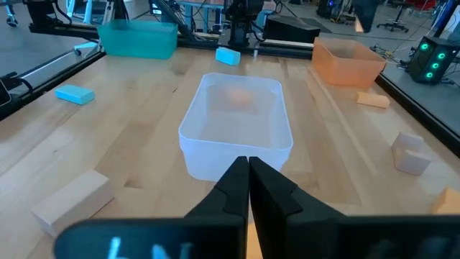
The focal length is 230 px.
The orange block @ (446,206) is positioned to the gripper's right.
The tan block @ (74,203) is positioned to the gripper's left.
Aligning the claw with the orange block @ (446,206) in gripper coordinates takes 23 cm right and 11 cm down.
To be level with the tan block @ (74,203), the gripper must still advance 8 cm.
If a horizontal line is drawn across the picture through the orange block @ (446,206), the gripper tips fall above it.
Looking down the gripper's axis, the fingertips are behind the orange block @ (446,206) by 11 cm.
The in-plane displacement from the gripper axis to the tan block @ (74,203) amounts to 16 cm left and 9 cm down.
